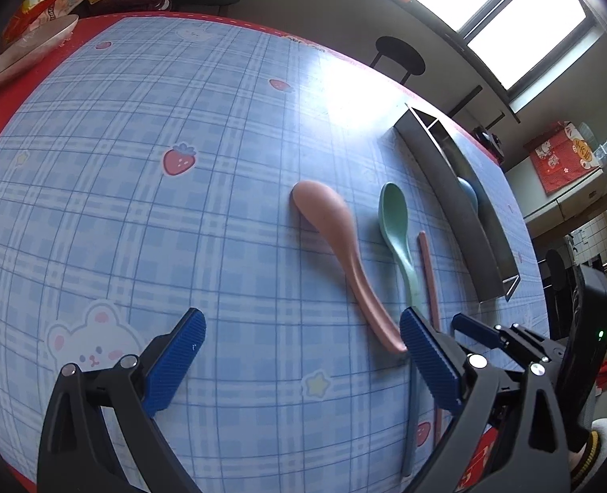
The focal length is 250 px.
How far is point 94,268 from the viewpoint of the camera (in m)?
0.10

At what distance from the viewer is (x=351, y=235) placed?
6.73 inches

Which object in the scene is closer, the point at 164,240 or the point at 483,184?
the point at 164,240

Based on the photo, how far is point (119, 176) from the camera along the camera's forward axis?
129 millimetres

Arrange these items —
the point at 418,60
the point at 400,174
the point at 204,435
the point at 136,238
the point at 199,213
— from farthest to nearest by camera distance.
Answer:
the point at 418,60, the point at 400,174, the point at 199,213, the point at 136,238, the point at 204,435

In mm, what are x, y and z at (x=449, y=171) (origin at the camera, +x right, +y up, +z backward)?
(174, 89, -248)

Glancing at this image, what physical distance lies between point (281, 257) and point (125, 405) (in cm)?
12.6

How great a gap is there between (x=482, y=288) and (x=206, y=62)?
418 millimetres

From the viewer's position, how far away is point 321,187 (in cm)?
17.6

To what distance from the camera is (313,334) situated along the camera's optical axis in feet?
0.49

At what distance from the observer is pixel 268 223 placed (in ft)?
0.54

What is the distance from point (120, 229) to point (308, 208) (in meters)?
0.13

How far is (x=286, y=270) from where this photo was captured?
0.16m

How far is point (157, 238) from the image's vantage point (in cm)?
12.9

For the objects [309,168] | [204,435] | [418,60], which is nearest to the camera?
[204,435]

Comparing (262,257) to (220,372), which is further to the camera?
(262,257)

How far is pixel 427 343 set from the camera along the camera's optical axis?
83mm

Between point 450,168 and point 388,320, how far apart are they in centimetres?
20.2

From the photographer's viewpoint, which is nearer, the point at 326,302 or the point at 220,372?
the point at 220,372

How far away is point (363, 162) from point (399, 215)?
0.07 meters

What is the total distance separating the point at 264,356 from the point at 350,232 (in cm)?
10.0

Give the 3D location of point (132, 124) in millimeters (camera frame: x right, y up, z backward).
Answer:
(-138, 98, -145)

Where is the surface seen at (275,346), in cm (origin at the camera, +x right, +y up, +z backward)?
(-1.6, -5.8, -13.5)
